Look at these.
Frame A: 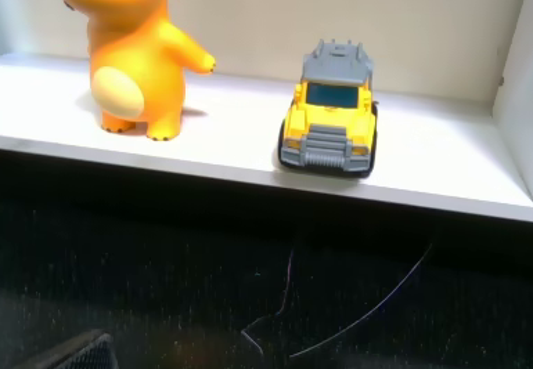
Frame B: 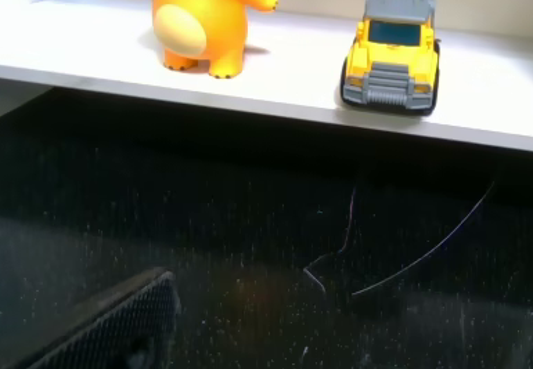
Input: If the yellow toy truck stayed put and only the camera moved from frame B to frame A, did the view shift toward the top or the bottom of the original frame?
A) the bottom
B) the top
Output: B)
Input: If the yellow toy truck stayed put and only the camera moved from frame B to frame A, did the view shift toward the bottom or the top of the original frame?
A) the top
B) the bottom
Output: A)
